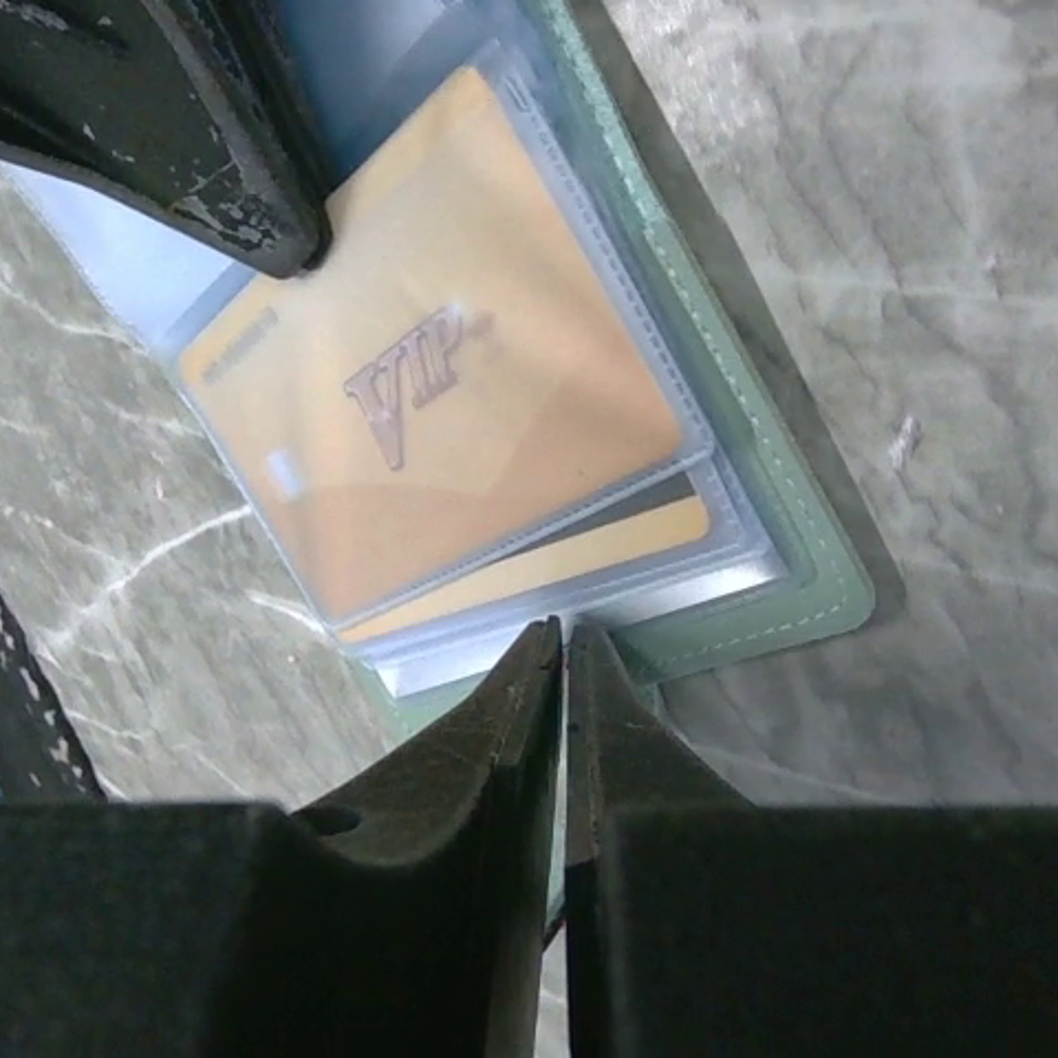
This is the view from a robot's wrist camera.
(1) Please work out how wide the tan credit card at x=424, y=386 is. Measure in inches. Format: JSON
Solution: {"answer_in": 2.0}
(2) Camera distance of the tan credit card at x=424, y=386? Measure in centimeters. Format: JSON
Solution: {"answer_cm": 14.2}
